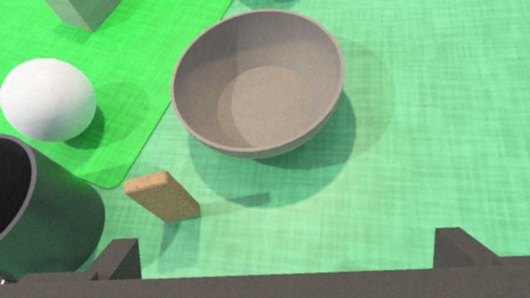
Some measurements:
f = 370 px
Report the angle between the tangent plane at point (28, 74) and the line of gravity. 81°.
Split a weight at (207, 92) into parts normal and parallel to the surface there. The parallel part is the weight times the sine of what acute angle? 48°.
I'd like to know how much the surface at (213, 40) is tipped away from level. 78°.
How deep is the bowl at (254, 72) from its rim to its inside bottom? 3.4 centimeters.
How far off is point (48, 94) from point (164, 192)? 10.6 centimeters.
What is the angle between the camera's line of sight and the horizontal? 61°.
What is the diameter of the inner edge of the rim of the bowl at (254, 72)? 10.3 centimeters.
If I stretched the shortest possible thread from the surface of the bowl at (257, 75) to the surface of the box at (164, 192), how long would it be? 2.6 centimeters.
